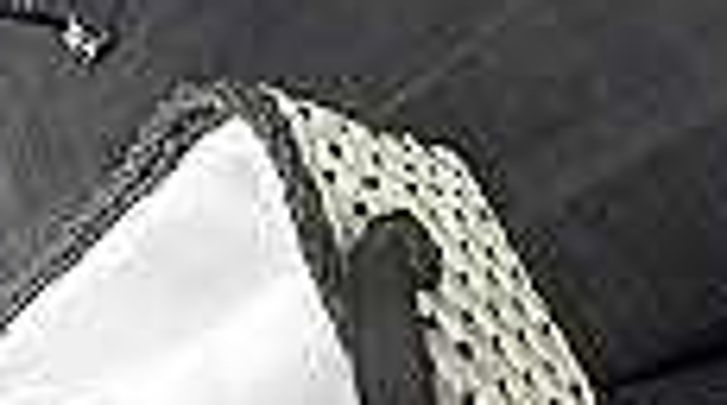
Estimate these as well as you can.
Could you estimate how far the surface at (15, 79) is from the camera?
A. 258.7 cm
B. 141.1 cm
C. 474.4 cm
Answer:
B. 141.1 cm
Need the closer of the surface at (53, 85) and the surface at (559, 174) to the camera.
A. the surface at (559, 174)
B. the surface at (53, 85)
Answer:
A. the surface at (559, 174)
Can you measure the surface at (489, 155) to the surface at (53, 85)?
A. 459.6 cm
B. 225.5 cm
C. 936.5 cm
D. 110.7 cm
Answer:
D. 110.7 cm
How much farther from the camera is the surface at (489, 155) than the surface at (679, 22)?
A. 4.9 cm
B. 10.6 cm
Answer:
B. 10.6 cm
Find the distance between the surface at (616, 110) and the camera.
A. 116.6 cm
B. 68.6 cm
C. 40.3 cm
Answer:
B. 68.6 cm
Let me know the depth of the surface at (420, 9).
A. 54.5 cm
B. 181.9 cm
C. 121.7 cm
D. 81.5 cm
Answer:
D. 81.5 cm
